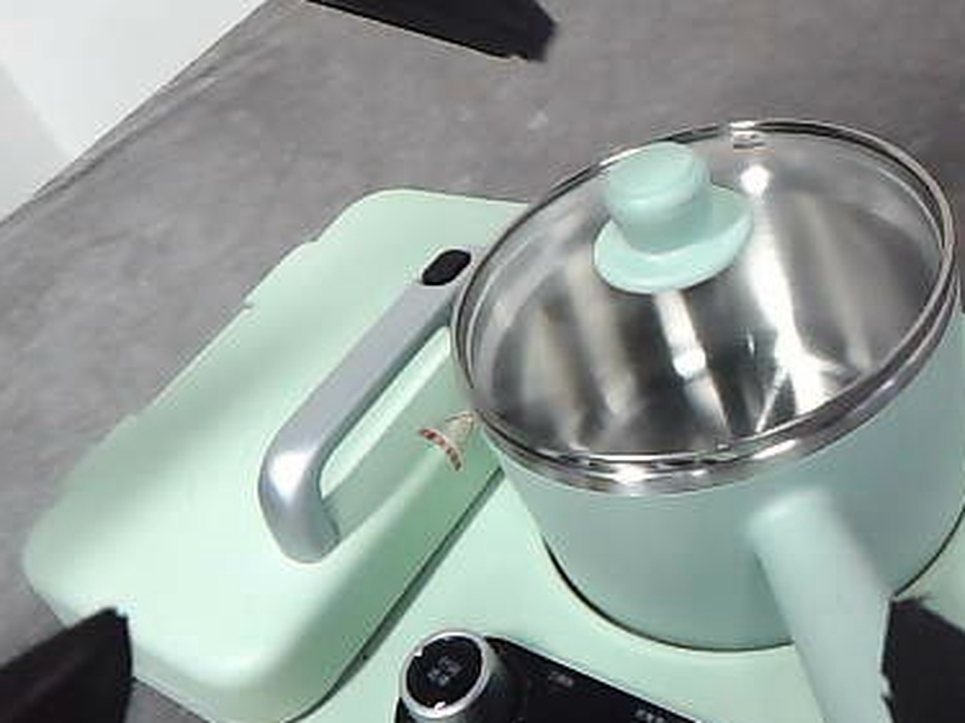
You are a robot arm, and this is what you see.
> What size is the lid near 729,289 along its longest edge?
0.155 m.
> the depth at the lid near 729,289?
0.346 m.
